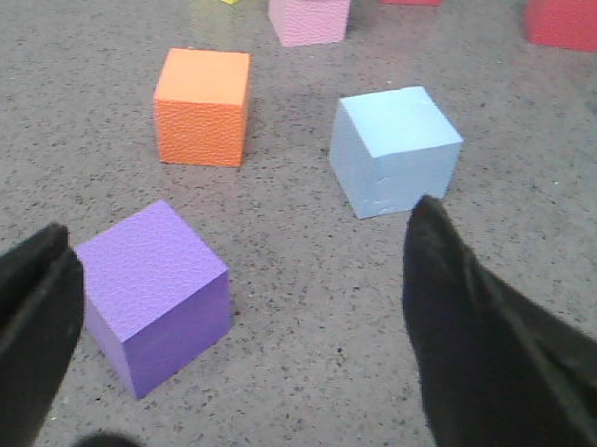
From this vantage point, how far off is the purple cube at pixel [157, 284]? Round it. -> 11 inches
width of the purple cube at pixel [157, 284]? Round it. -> 3 inches
